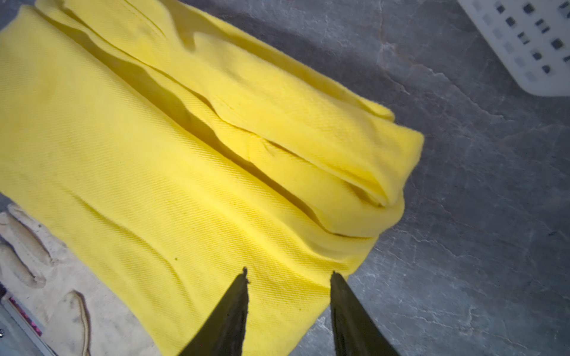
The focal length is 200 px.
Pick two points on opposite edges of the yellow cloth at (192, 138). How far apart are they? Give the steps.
Physical span ~ 24.2 cm
Endpoints: (112, 290), (248, 35)
Apparent span = sqrt((248 - 112)**2 + (290 - 35)**2) = 289 px
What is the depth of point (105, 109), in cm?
16.4
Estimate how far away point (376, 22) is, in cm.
15.5
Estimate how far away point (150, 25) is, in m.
0.14
